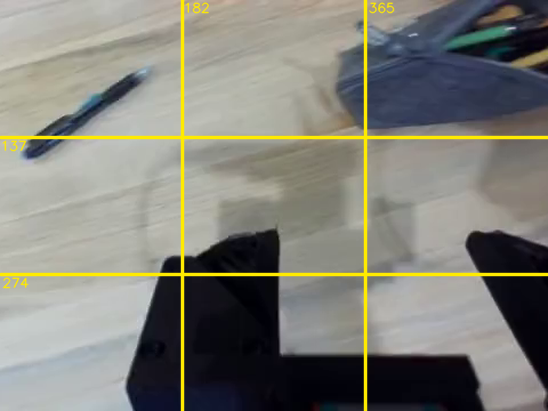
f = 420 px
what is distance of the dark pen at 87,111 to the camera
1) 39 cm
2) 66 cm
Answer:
1) 39 cm
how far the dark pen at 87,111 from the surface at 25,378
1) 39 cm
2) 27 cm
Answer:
2) 27 cm
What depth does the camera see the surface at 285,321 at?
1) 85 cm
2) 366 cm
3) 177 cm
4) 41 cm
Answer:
4) 41 cm
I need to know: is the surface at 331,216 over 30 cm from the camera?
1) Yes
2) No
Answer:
1) Yes
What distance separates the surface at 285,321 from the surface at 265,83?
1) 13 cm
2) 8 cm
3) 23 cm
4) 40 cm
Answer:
3) 23 cm
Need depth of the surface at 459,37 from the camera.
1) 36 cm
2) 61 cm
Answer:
1) 36 cm
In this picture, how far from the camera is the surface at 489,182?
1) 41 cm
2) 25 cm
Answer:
1) 41 cm
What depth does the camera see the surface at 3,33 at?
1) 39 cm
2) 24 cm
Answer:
1) 39 cm
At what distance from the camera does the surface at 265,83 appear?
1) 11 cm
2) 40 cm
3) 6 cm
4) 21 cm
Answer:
2) 40 cm
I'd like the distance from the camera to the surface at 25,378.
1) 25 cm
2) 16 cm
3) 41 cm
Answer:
3) 41 cm
